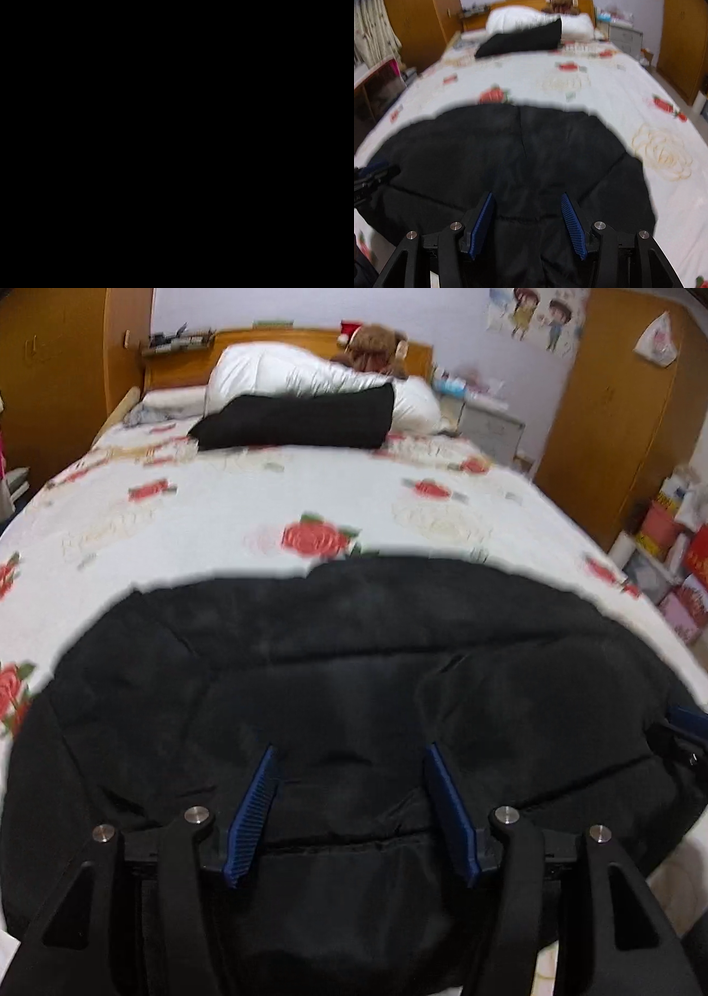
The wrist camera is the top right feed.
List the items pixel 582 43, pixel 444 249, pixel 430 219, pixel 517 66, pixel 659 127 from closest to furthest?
pixel 444 249, pixel 430 219, pixel 659 127, pixel 517 66, pixel 582 43

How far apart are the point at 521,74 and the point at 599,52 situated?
0.542 m

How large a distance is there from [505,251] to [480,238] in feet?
0.081

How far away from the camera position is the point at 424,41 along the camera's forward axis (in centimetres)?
106.7

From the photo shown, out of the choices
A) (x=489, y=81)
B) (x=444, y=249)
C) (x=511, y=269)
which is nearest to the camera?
(x=444, y=249)

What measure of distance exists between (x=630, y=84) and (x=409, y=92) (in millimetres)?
1148

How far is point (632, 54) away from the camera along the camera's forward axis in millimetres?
1087

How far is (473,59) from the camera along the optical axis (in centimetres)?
86.4

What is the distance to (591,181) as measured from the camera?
0.117 m

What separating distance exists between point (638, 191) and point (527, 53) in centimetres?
86.4

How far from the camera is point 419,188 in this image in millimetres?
107

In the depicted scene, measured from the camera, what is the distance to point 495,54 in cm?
80.3

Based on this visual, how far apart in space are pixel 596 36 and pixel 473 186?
4.689 feet

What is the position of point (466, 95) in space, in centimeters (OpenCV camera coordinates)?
(-22.7, -17.8, 50.9)

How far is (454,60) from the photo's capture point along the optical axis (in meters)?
0.972

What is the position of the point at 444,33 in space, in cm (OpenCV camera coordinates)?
(-81.7, -108.4, 105.9)

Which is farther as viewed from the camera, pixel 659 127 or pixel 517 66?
pixel 517 66

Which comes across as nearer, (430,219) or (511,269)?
(511,269)

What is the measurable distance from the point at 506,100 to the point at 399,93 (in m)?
1.122

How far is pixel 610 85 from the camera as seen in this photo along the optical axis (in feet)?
1.529

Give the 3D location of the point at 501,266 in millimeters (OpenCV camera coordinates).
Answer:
(-17, 73, 71)

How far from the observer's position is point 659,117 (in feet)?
1.112

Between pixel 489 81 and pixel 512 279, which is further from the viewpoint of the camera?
pixel 489 81
